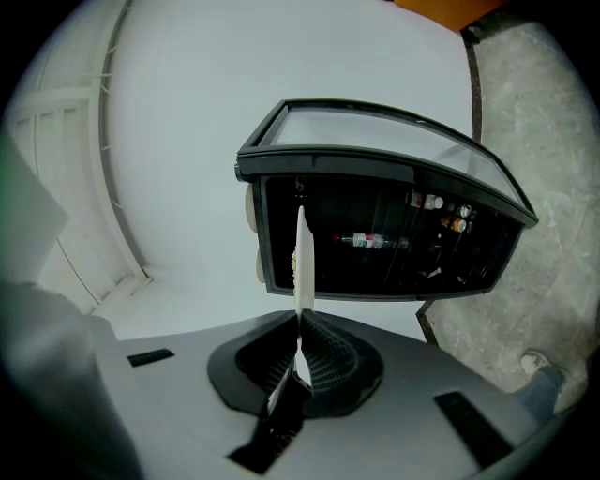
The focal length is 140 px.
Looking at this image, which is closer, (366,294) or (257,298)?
(366,294)

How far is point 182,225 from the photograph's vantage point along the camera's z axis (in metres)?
0.786

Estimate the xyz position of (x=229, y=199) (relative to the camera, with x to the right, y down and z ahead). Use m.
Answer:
(-0.366, -0.214, 0.660)

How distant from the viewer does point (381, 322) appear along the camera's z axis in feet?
2.743

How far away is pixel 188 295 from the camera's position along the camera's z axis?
0.970m

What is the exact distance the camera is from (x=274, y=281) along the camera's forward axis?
16.22 inches

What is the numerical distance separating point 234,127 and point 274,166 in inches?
20.28

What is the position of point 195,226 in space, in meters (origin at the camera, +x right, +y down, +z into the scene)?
(-0.665, -0.093, 0.770)

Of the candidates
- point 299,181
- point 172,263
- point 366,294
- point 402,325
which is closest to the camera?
point 299,181

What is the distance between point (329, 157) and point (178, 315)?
4.423 feet

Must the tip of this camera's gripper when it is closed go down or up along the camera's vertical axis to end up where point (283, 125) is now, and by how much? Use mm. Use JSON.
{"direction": "up", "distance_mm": 371}

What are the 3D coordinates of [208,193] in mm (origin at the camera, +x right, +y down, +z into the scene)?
(-496, -256, 661)

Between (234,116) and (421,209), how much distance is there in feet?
2.601

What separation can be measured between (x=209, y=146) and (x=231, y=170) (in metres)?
0.172

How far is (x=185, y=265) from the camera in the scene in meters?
0.946

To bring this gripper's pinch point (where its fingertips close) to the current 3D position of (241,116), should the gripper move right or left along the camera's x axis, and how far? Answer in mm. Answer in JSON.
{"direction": "left", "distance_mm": 249}

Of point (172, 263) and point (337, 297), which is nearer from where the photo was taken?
point (337, 297)

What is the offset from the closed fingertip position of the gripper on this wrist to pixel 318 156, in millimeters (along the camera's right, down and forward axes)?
(34, -189, 99)

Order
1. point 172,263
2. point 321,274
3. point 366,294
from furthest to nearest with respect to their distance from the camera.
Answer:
point 172,263
point 321,274
point 366,294

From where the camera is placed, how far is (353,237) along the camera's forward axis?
59.2 cm

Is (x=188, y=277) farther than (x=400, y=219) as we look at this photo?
Yes

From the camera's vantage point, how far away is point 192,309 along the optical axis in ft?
2.851

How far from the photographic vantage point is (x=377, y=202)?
53.6 centimetres

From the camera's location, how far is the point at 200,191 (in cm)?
66.1

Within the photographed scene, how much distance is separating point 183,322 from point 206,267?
0.457m

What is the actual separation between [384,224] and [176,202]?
1.180 m

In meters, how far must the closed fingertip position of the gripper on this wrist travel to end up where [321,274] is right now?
0.381
